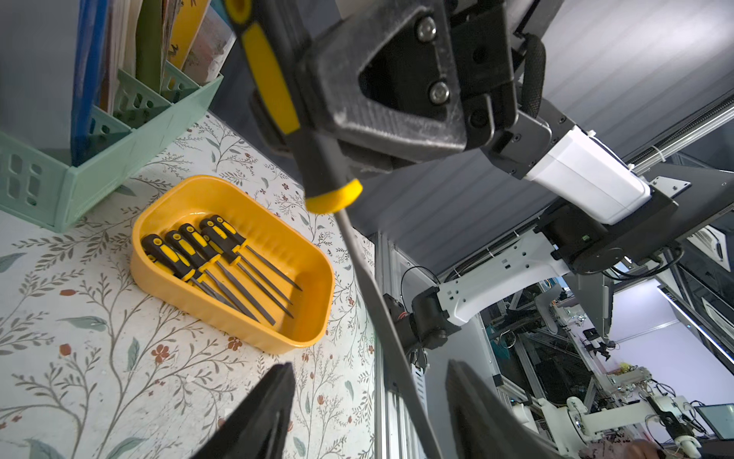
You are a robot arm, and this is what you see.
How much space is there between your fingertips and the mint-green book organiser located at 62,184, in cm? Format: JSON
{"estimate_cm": 30.7}
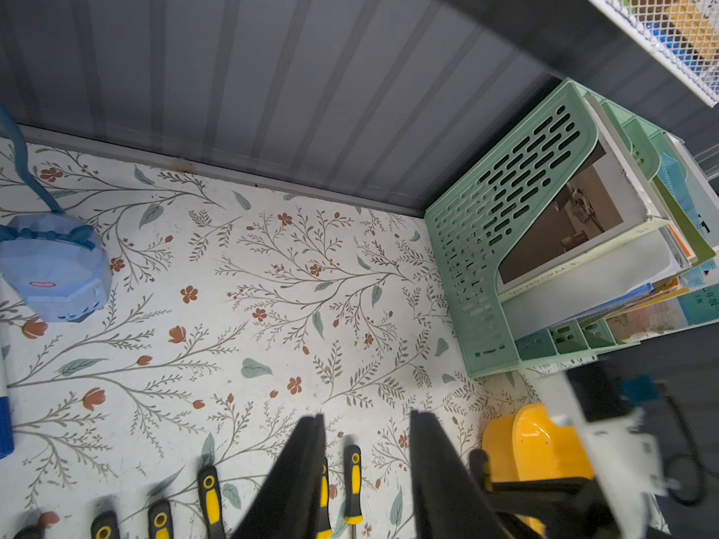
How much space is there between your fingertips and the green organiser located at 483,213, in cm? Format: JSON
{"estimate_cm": 41.2}
